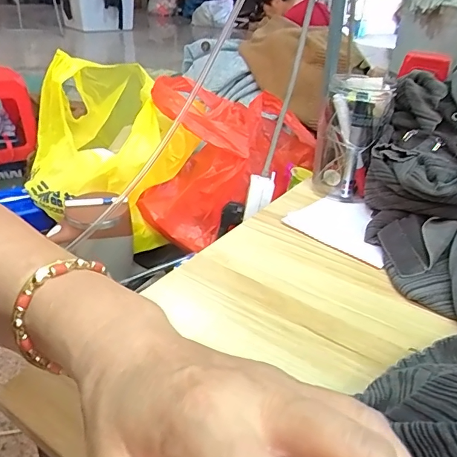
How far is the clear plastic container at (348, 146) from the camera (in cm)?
58.4
